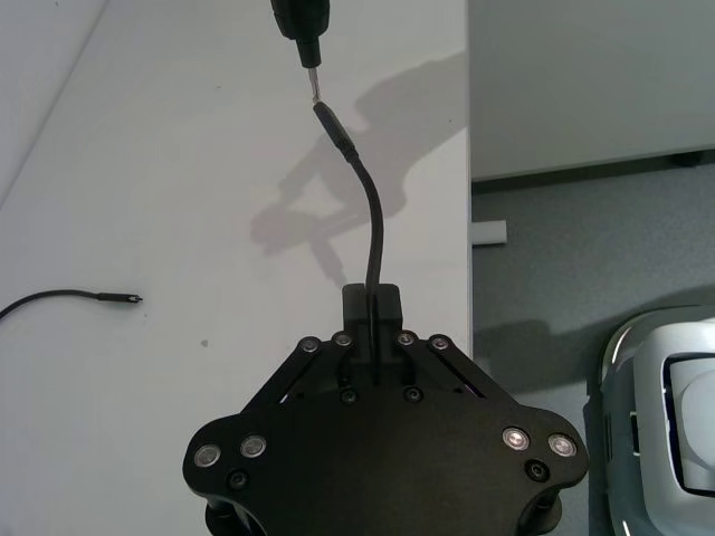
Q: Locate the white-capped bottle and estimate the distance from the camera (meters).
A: Not in frame
Q: Locate the white machine with one point.
A: (669,413)
